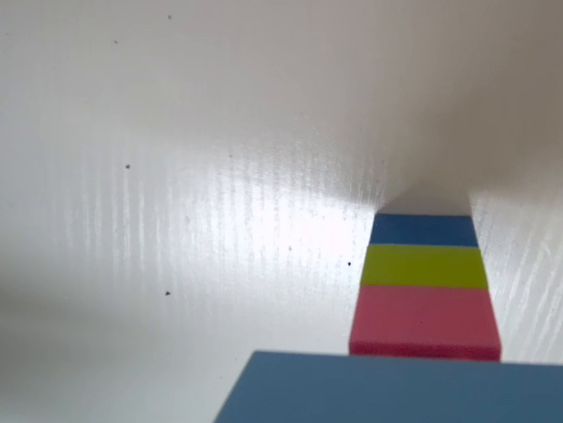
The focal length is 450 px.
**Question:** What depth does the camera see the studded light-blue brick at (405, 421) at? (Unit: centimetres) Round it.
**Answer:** 7 cm

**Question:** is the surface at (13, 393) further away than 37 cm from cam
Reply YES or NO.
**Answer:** NO

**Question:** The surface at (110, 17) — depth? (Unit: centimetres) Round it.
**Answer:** 14 cm

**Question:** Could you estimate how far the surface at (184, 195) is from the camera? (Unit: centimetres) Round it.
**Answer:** 15 cm

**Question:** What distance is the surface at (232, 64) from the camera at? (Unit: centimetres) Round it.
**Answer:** 13 cm

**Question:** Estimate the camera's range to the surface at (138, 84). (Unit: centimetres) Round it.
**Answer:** 14 cm

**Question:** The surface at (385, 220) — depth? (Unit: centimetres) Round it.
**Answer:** 14 cm

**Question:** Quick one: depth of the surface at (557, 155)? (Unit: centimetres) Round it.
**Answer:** 12 cm

